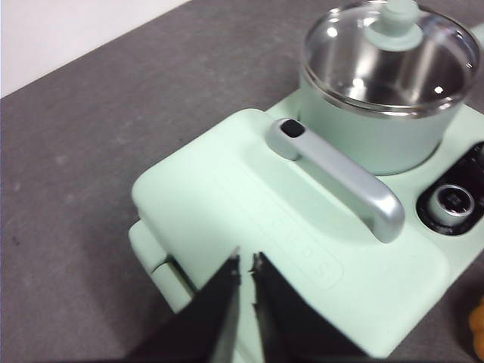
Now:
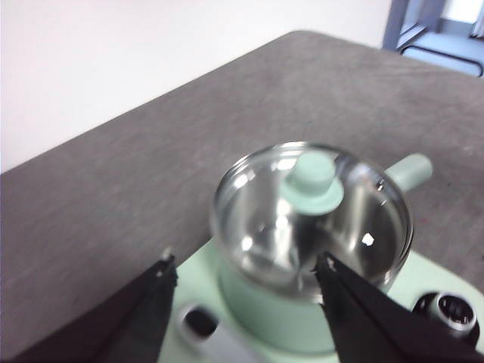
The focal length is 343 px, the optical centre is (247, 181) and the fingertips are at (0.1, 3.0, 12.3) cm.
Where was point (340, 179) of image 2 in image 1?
[419, 27]
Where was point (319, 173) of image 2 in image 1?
[405, 11]
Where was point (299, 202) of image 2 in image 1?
[382, 41]
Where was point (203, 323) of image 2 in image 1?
[294, 129]
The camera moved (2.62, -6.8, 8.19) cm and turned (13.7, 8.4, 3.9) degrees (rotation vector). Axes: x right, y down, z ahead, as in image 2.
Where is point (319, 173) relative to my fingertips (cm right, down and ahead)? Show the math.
Same point in image 1: (405, 11)
Lens distortion: small
With the camera's turn undone = (405, 11) rotated by (-13.7, -8.4, -3.9) degrees = (330, 102)
Shift in y = 102 − 173 = -71 px
Pixels from centre = 102 − 181 = -79 px
Depth = (focal length × move down − pixels from centre × move ahead) / shift = (343 × (-6.8) − (-79) × 8.19) / (-71) = (-2332.4 − (-647.01)) / (-71) = -1685.39 / (-71) = 23.7 cm
Right of the camera = (x − centre x) × depth / focal length = (319 − 247) × 23.7 / 343 = 5.0 cm
Down from the camera = (y − centre y) × depth / focal length = (173 − 181) × 23.7 / 343 = -0.6 cm
From the fingertips = (right, down, depth) − fingertips = (5.0, -0.6, 23.7) − (0.1, 3.0, 12.3) = (4.9, -3.6, 11.4) cm
Would the fingertips close on that exact spot? no
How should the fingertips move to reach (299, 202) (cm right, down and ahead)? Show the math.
Same point in image 1: (382, 41)
Lens distortion: small
With the camera's turn undone = (382, 41) rotated by (-13.7, -8.4, -3.9) degrees = (314, 127)
Shift in y = 127 − 202 = -75 px
Pixels from centre = 127 − 181 = -54 px
Depth = (focal length × move down − pixels from centre × move ahead) / shift = (343 × (-6.8) − (-54) × 8.19) / (-75) = (-2332.4 − (-442.26)) / (-75) = -1890.14 / (-75) = 25.2 cm
Right of the camera = (x − centre x) × depth / focal length = (299 − 247) × 25.2 / 343 = 3.8 cm
Down from the camera = (y − centre y) × depth / focal length = (202 − 181) × 25.2 / 343 = 1.5 cm
From the fingertips = (right, down, depth) − fingertips = (3.8, 1.5, 25.2) − (0.1, 3.0, 12.3) = (3.7, -1.5, 12.9) cm
Would the fingertips close on that exact spot? no
